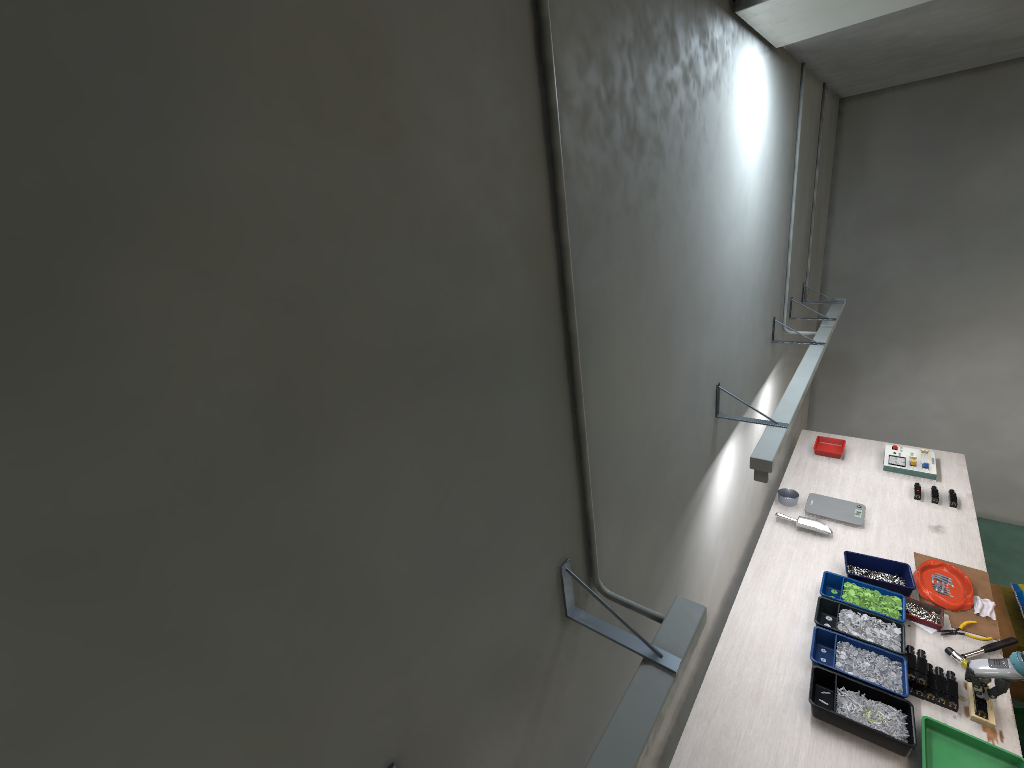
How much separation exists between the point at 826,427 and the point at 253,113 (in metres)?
3.896

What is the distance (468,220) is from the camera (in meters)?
0.474

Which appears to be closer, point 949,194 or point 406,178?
point 406,178

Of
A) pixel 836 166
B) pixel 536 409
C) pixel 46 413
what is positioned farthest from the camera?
pixel 836 166

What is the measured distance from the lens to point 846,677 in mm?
1328

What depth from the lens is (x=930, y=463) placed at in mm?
2250

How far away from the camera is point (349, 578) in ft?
1.353

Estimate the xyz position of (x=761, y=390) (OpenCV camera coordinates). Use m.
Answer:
(1.021, 0.027, 1.833)

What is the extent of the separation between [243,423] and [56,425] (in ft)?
0.316

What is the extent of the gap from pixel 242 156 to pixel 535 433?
44.0 cm

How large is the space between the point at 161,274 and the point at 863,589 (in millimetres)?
2159

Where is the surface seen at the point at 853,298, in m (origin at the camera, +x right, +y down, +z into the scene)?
(2.218, -0.555, 2.911)

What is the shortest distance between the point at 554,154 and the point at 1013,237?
323.8cm

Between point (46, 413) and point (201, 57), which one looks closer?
point (46, 413)

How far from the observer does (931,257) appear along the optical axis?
261.6 cm

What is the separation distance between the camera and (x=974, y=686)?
1251mm

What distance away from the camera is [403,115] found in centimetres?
39.9

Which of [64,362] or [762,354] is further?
[762,354]

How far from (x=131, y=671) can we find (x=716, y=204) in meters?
1.275

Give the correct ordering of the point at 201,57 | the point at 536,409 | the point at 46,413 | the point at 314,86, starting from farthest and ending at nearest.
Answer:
the point at 536,409 → the point at 314,86 → the point at 201,57 → the point at 46,413

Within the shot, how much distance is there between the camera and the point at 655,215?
0.836m

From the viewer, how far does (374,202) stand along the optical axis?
1.271 feet

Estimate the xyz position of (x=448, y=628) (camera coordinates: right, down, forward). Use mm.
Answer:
(-75, 287, 526)
